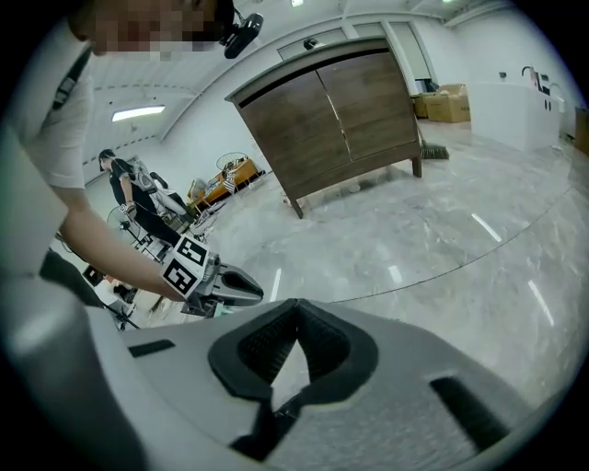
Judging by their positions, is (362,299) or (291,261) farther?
(291,261)

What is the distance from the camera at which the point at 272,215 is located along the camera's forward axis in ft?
3.609

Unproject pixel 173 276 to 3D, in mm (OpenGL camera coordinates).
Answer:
(-208, -77, -185)

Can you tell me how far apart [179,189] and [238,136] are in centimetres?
292.6

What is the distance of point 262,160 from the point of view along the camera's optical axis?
3.033 meters

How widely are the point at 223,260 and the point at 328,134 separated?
1.008 meters

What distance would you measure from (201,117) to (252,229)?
155.93 inches

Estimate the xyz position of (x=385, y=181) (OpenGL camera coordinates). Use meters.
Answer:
(0.561, 0.312, -0.754)

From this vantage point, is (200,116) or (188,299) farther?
(200,116)

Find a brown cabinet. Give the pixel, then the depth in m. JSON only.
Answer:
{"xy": [340, 109], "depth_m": 0.487}

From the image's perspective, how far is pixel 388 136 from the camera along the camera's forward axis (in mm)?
524

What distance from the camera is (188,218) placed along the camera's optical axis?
9.493 ft

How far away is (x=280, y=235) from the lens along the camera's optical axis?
0.832m

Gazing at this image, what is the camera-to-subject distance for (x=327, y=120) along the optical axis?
0.525 m

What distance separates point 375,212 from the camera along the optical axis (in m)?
0.604

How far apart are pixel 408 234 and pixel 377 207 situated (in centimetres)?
22.4

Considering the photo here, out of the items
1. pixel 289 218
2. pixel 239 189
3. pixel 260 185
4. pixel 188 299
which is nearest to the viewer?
pixel 188 299

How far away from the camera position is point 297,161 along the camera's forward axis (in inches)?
25.69
